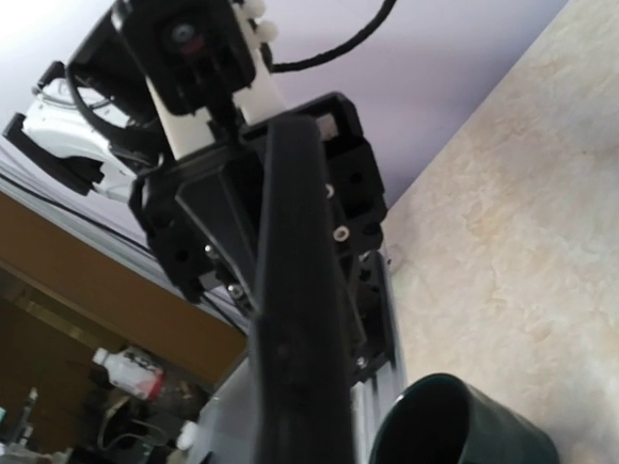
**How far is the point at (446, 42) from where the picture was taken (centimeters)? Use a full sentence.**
The point at (446, 42) appears at a camera distance of 68.7 cm.

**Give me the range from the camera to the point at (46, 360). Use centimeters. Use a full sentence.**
The camera is separated from the point at (46, 360) by 457.7 cm.

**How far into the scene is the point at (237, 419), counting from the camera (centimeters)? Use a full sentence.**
The range from the camera to the point at (237, 419) is 82.7 cm.

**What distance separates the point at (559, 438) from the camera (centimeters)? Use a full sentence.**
The photo places the point at (559, 438) at a depth of 30.9 cm.

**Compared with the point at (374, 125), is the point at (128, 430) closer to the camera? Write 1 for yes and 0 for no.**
0

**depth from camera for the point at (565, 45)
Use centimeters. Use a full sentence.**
Measured from the camera, the point at (565, 45) is 56.5 cm away.

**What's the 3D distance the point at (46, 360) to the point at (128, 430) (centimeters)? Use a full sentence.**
Between the point at (46, 360) and the point at (128, 430), the distance is 172.6 cm.

